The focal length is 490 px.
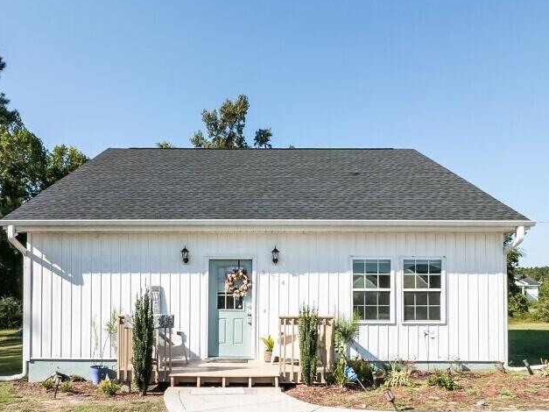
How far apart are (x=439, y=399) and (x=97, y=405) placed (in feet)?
16.4

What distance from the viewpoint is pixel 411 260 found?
940 cm

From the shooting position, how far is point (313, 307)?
30.5 feet

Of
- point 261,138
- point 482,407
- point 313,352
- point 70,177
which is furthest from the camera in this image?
point 261,138

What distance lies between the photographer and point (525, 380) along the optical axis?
27.2 ft

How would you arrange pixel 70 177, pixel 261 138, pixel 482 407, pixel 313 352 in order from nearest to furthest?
pixel 482 407 → pixel 313 352 → pixel 70 177 → pixel 261 138

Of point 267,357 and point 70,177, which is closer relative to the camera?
point 267,357

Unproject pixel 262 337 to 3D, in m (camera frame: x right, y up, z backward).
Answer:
(-0.24, -2.48, -9.33)

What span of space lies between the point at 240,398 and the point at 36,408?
2.93 meters

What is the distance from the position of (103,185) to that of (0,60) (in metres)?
13.6

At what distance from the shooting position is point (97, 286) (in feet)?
30.2

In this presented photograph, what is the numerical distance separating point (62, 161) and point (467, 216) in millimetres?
27325

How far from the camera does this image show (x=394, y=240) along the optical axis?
9.44m

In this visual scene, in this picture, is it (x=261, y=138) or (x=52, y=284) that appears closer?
(x=52, y=284)

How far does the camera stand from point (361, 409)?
6688mm

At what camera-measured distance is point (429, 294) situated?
9380mm

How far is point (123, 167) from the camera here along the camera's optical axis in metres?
12.0

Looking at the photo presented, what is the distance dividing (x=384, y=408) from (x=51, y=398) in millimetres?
5118

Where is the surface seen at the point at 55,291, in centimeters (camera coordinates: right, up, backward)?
(-412, -160, -919)

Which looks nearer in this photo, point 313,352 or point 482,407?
point 482,407

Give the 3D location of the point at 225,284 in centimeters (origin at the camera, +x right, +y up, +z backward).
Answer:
(-95, -150, -944)

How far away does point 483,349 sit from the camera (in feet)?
30.4

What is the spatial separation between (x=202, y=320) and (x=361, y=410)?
370 cm
